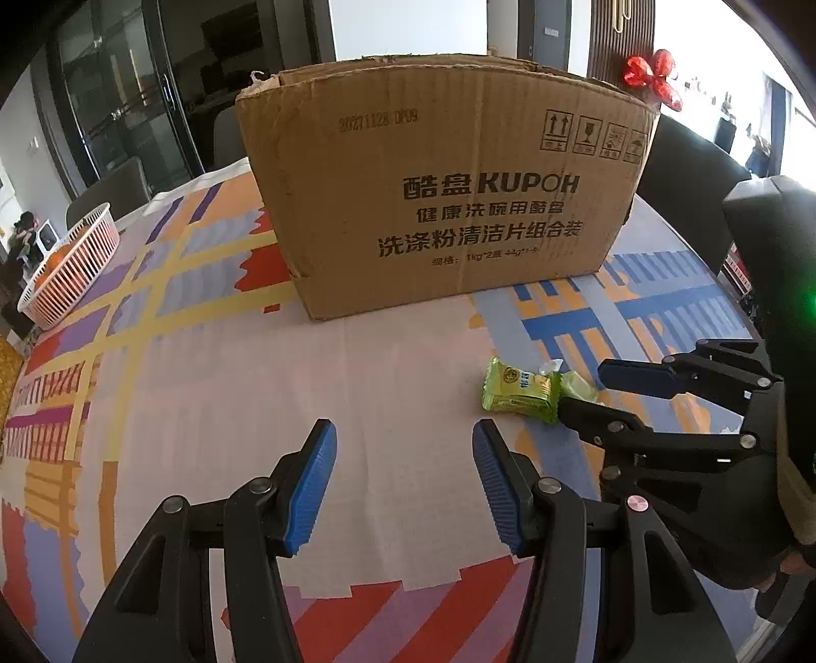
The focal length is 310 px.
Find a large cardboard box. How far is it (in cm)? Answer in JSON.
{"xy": [409, 178], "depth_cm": 13.1}
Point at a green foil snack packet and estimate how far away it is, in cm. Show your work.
Position in the image: (511, 390)
Edge pixels: (518, 413), (526, 371)
Size in pixels = sqrt((526 - 518)^2 + (413 - 371)^2) = 43 px
Real size: about 2.3 cm
Distance = focal length * real size / size in pixels = 310 * 2.3 / 43 = 16.6 cm
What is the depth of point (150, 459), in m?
0.151
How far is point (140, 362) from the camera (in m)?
0.198
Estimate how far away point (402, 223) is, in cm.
15.2
